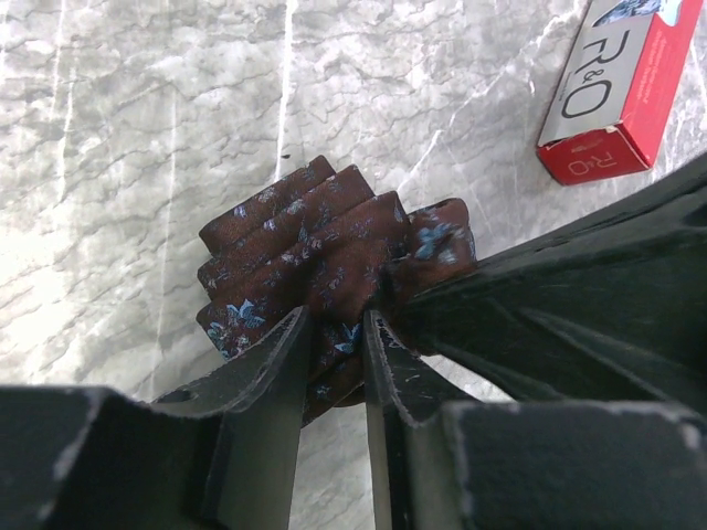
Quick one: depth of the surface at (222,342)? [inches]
5.9
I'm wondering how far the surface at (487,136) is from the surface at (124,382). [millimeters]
212
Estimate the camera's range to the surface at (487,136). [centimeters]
24.0
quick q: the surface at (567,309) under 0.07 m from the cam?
no
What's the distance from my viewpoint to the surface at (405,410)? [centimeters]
6.8
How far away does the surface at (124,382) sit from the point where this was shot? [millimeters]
150
